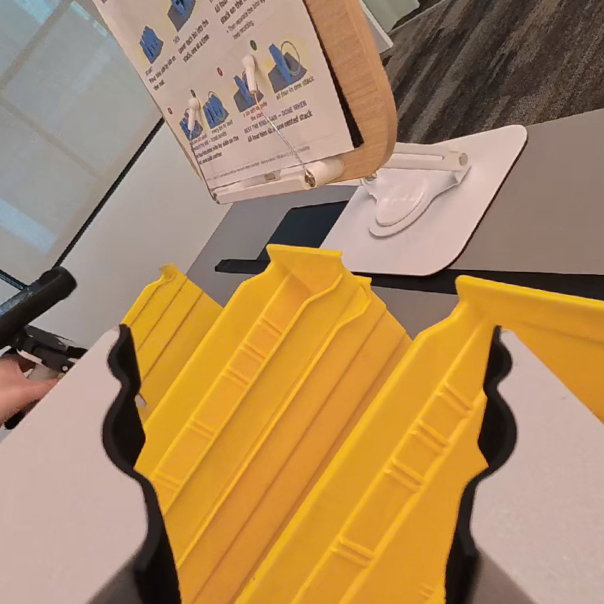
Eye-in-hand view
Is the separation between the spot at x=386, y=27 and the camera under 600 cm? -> yes
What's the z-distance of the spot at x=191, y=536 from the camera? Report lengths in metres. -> 0.278
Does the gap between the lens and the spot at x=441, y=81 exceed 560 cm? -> no
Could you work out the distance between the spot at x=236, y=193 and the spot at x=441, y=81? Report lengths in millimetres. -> 2343
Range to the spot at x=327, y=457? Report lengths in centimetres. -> 31.2
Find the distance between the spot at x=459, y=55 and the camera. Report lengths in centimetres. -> 252.3
